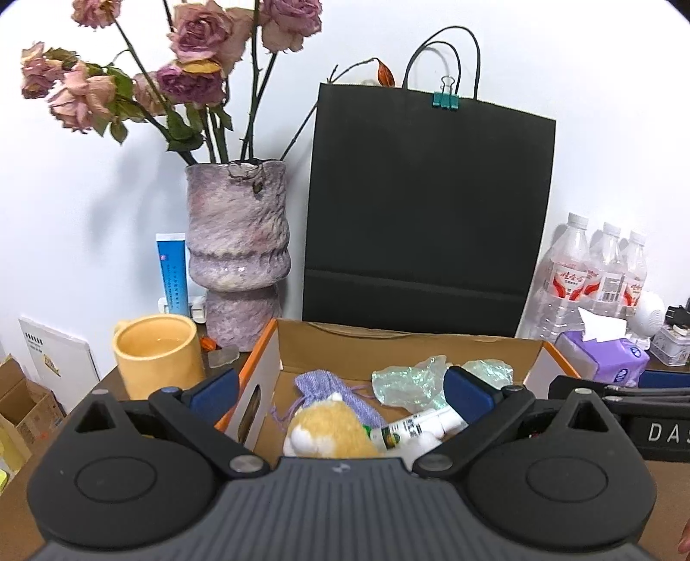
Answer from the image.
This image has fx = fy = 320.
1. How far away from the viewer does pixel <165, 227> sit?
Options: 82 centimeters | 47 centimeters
47 centimeters
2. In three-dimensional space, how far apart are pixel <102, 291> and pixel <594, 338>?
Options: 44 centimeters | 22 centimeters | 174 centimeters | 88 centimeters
88 centimeters
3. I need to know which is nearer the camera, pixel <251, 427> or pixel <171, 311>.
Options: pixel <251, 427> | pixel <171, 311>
pixel <251, 427>
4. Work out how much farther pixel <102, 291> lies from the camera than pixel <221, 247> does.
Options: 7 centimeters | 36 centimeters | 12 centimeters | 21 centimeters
21 centimeters
